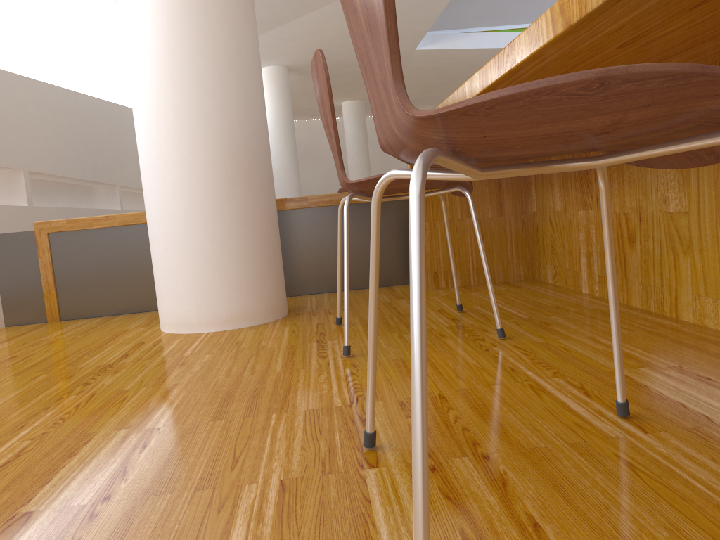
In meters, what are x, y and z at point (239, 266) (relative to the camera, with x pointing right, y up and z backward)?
(-0.37, 0.01, -1.94)

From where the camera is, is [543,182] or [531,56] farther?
[543,182]

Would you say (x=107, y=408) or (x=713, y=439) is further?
(x=107, y=408)

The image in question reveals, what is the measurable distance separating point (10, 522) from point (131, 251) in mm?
1920

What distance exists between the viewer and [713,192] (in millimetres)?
1302

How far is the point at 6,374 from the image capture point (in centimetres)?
159

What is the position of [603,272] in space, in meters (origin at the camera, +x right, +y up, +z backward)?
(0.72, -0.01, -1.84)

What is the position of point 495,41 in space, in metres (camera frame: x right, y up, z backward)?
(1.92, 3.24, -8.83)

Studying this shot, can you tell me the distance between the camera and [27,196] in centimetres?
450

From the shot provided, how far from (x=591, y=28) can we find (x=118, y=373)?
1.23 meters

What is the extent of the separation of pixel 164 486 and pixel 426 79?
1042 centimetres

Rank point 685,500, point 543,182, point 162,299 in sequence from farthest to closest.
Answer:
point 543,182, point 162,299, point 685,500

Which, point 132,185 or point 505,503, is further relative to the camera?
point 132,185

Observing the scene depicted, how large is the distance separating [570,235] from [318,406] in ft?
4.22

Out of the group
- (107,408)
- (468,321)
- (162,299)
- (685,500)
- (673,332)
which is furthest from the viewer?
(162,299)

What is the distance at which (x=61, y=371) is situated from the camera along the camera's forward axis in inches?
61.4

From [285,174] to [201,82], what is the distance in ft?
23.4

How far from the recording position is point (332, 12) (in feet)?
23.4

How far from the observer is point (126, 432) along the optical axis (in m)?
1.03

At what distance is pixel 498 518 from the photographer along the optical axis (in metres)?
0.64

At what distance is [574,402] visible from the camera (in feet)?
3.16

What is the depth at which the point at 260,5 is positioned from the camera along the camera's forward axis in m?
6.56

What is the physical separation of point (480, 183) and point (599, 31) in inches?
57.9
